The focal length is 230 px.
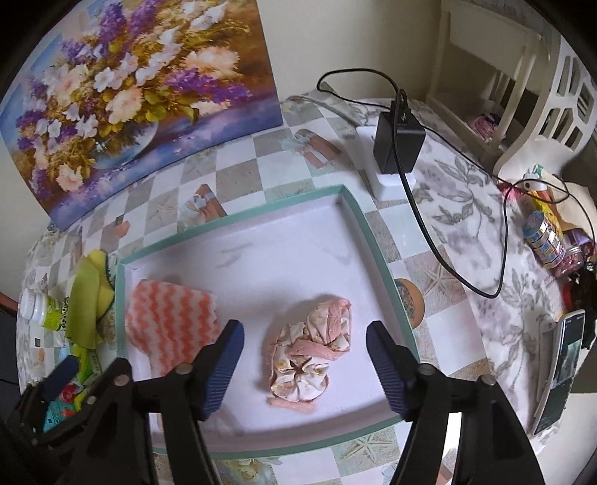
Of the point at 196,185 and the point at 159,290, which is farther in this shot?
the point at 196,185

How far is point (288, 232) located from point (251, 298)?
0.080m

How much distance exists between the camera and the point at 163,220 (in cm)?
27.5

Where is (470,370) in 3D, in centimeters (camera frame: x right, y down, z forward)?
(17.3, 11.1, 17.0)

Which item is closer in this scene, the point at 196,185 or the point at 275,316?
the point at 275,316

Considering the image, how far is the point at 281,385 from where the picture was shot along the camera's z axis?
0.541 ft

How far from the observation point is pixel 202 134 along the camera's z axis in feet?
1.014

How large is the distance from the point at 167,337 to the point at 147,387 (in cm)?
12.8

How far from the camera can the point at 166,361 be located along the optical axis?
0.164 metres

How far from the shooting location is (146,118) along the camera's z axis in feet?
0.822

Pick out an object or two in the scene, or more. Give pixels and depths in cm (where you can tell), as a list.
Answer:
- orange-and-white zigzag cloth (168, 320): 18.0 cm
- white power strip (387, 185): 23.5 cm
- yellow-green cloth (84, 302)
- phone (560, 369)
- flower painting (130, 93)

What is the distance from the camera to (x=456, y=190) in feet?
0.845

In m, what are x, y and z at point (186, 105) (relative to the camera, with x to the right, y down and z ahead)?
(-0.181, -0.245, 0.259)

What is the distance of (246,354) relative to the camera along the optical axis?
201 millimetres

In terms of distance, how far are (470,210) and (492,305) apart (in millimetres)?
130

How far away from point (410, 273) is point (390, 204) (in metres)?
0.089

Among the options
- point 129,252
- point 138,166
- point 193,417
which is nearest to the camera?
point 193,417

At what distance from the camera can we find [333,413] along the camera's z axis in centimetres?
17.3
